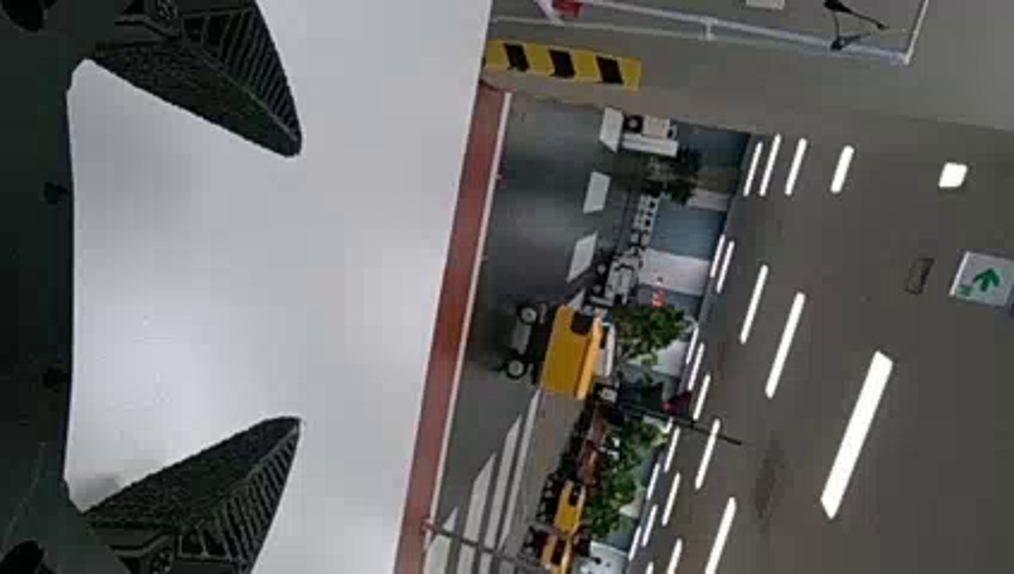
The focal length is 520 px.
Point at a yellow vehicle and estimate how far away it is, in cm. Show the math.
Position in the image: (560, 345)
Edge pixels: (545, 388), (565, 307)
Span in pixels = √((565 - 545)² + (388 - 307)²) = 83 px
True span ≈ 72.1 cm
Distance from the camera = focal length · true span / span in pixels = 520 · 72.1 / 83 = 451.7 cm
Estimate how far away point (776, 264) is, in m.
7.499
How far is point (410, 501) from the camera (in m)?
3.274
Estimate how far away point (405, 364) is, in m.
0.550
